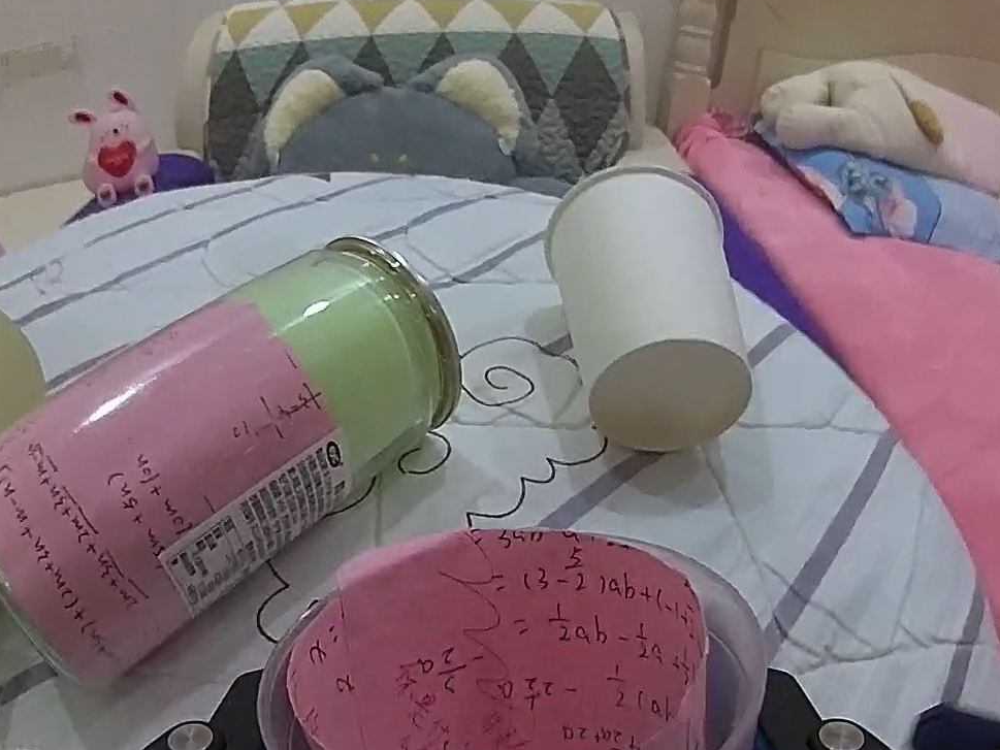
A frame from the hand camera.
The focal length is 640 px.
Input: Should the photographer's focus distance for the jar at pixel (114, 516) be set farther or nearer compared with that for the white paper cup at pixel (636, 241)?
Output: Nearer
Input: If paper is unrolled rightward across the image from beyond both, which of the white paper cup or the jar vanishes under it first?
Output: The jar
Input: Which direction, right or left, would you tug the jar to get it nearer the middle of the image?
Output: Right
Input: If a lamp at the camera lit two equally pale objects, which would get more light, the jar or the white paper cup?
Output: The jar
